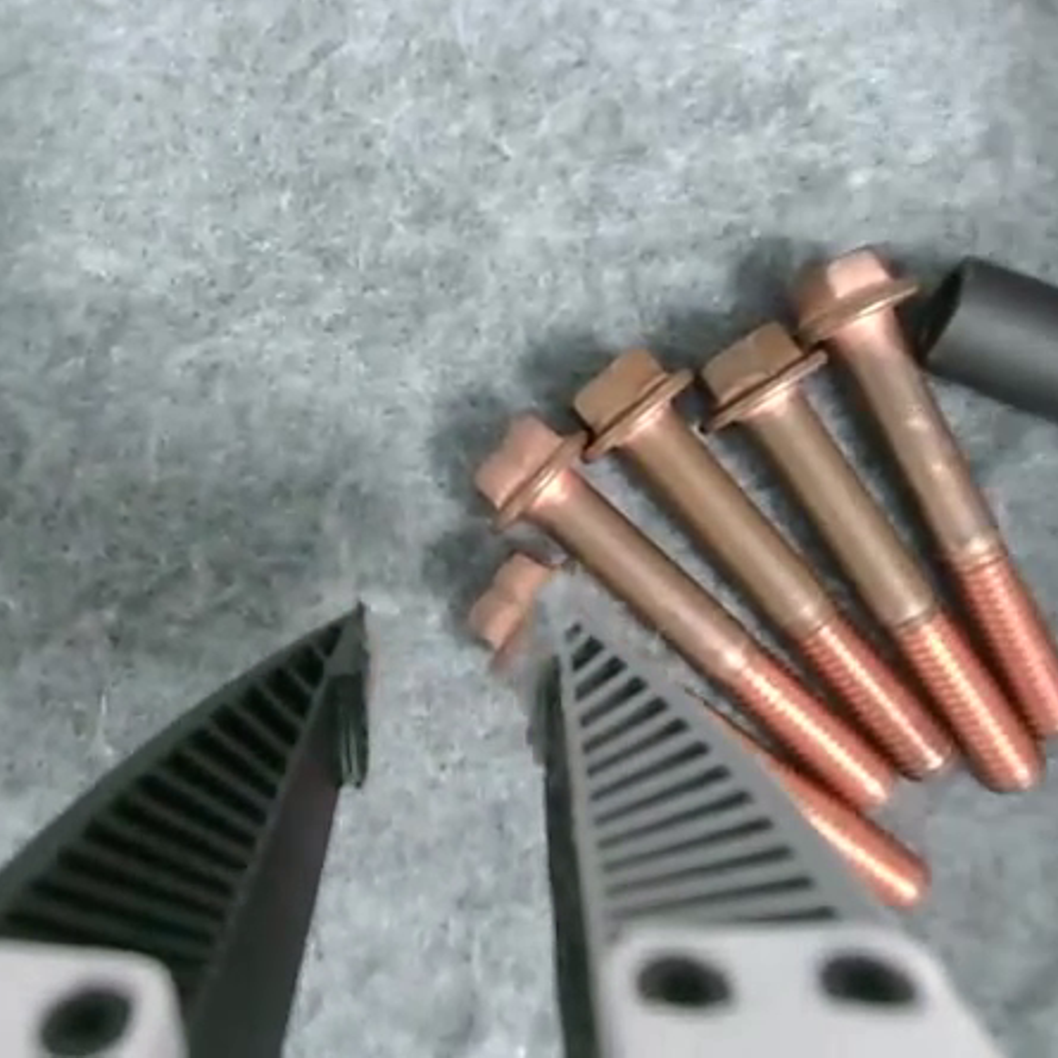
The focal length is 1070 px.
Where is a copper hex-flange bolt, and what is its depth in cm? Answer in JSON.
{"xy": [845, 296], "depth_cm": 15.5}
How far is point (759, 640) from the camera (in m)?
0.162
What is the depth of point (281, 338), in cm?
17.8
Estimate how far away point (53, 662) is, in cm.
17.6
